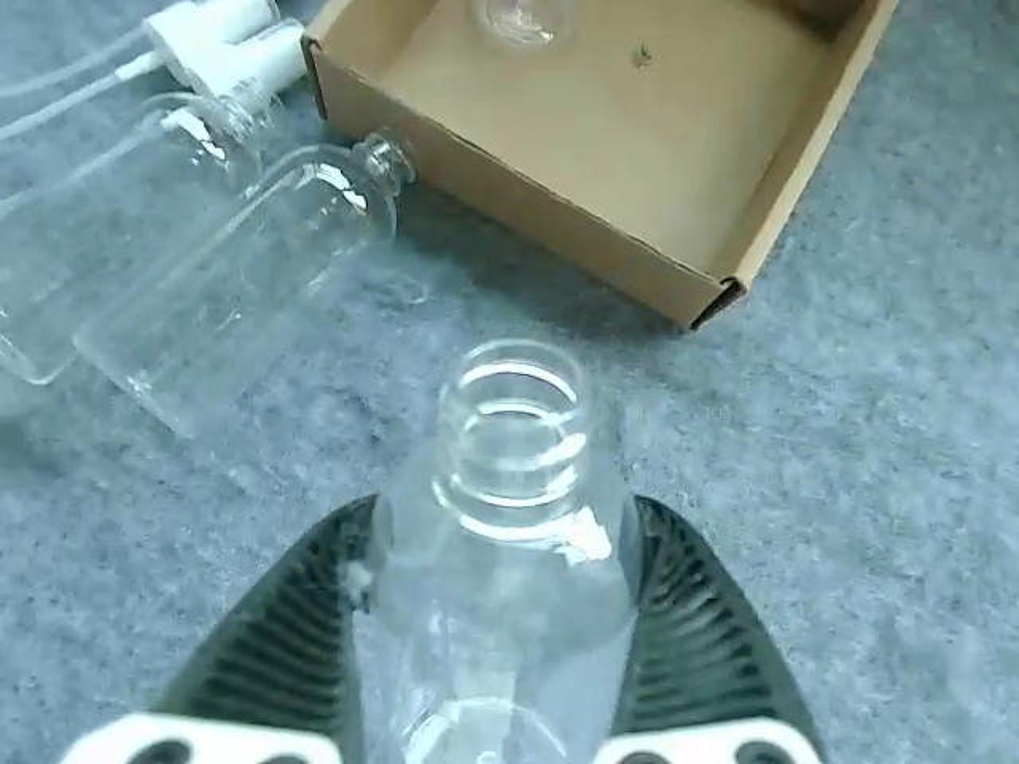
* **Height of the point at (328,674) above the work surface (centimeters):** 12.3
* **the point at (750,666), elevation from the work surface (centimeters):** 13.4
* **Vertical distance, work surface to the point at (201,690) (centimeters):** 13.3
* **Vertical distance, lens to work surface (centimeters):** 22.1
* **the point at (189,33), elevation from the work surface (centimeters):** 1.8
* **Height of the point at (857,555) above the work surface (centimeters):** 0.0
